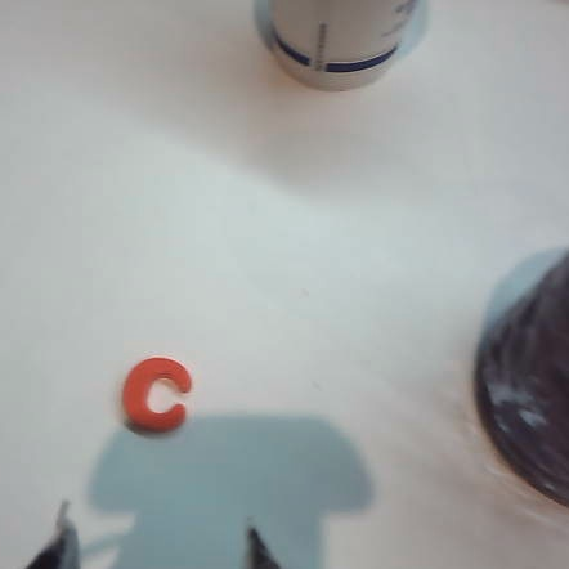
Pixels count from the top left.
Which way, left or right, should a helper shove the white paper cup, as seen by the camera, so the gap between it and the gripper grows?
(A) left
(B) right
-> (B) right
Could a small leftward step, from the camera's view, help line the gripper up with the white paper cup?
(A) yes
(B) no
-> (B) no
